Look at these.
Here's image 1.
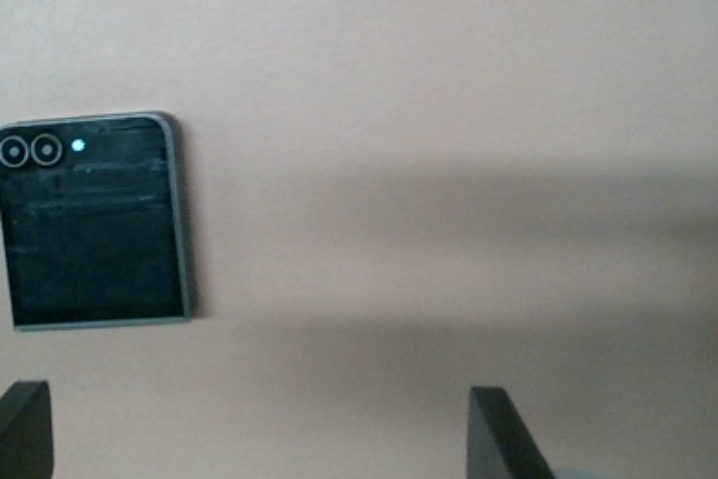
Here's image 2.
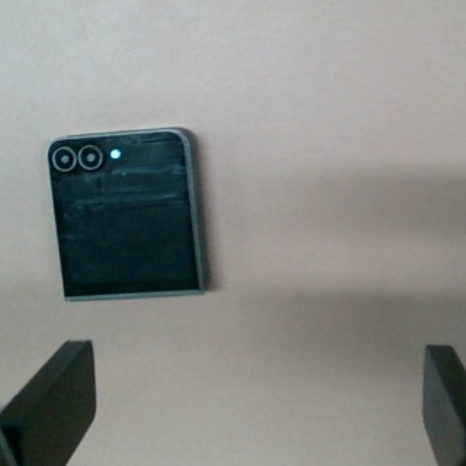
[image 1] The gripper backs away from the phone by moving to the right.
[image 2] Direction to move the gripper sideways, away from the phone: right.
